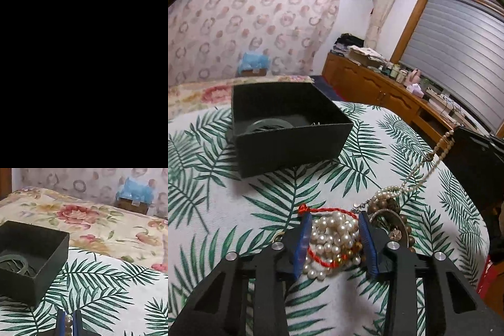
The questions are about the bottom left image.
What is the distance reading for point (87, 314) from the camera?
0.865ft

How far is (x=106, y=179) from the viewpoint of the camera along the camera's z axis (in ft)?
6.654

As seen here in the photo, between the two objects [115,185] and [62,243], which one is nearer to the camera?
[62,243]

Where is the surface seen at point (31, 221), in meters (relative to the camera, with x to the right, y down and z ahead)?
(-0.299, -0.177, 1.102)

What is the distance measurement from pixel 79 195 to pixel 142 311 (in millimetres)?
2055

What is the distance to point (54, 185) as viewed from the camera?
7.235ft

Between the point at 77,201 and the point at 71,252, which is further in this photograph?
the point at 77,201

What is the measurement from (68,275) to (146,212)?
172.8 centimetres

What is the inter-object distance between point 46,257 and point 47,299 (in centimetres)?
10.2

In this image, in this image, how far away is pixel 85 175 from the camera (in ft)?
6.772

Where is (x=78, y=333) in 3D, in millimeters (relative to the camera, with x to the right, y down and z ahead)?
(-2, 41, 95)

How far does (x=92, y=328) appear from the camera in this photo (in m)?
0.244

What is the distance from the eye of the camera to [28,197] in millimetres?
1349

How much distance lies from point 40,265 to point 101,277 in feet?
0.356

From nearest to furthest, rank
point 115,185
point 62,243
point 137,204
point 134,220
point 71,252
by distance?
1. point 62,243
2. point 71,252
3. point 134,220
4. point 137,204
5. point 115,185

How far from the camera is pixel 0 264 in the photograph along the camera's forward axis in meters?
0.325

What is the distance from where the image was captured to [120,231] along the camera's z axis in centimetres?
114.3

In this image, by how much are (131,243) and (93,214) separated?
371 millimetres

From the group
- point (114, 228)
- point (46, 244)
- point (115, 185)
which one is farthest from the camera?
point (115, 185)

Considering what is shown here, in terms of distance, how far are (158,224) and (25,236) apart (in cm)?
113.5

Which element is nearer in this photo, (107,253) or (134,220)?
(107,253)

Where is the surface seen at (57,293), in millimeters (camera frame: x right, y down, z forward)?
(-39, 62, 290)

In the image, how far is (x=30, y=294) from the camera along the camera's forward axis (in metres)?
0.246
